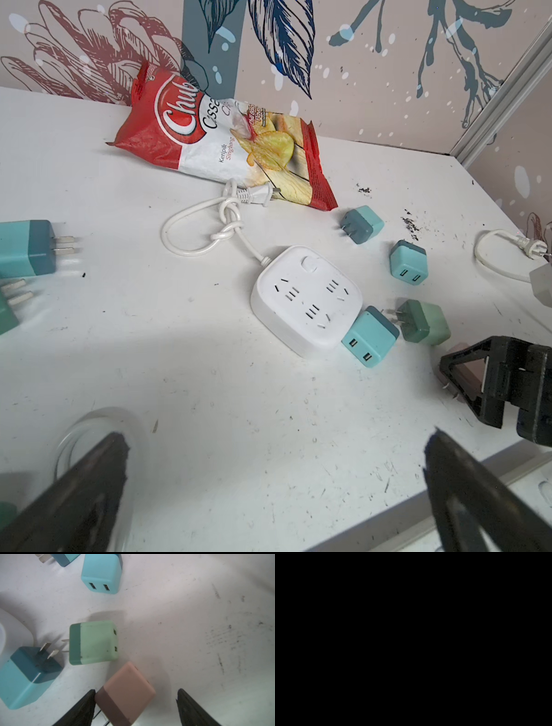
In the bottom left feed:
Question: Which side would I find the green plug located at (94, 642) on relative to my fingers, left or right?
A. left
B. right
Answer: A. left

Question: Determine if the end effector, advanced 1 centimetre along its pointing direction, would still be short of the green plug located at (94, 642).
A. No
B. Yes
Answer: B. Yes

